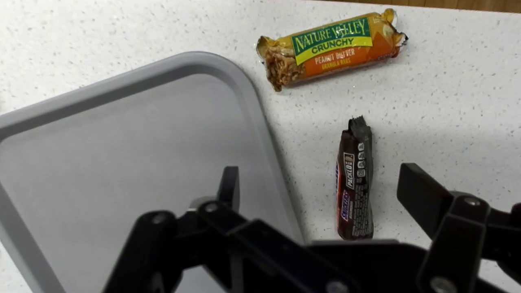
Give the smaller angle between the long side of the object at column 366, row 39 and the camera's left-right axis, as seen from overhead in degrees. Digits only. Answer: 17
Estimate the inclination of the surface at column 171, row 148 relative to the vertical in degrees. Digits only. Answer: 90
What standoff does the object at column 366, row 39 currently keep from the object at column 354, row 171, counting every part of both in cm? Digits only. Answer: 4.7
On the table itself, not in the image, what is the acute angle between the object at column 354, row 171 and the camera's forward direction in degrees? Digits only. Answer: 7
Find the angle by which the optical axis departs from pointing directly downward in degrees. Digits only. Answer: 16
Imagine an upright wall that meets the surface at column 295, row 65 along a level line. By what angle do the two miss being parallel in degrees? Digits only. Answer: 84
